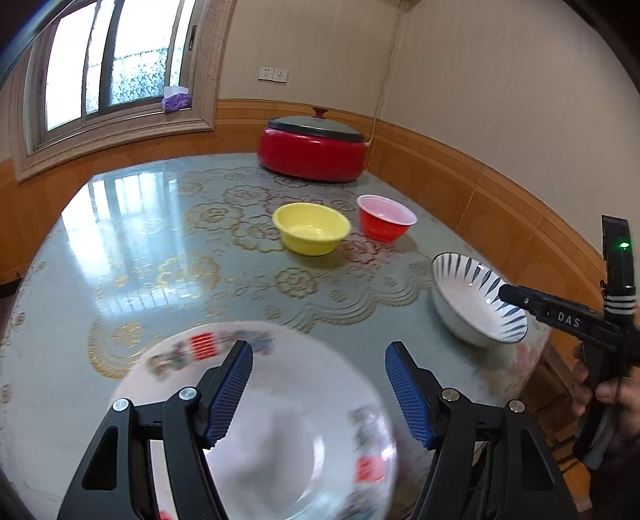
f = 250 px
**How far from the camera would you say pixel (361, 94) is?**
approximately 132.2 centimetres

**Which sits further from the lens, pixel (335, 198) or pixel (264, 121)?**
pixel (264, 121)

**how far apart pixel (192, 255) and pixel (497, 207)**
approximately 131.1 centimetres

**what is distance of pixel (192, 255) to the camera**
approximately 32.3 centimetres

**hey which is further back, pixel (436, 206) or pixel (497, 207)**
pixel (436, 206)

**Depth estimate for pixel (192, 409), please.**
approximately 6.7 centimetres

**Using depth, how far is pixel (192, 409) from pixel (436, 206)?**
approximately 153.6 centimetres

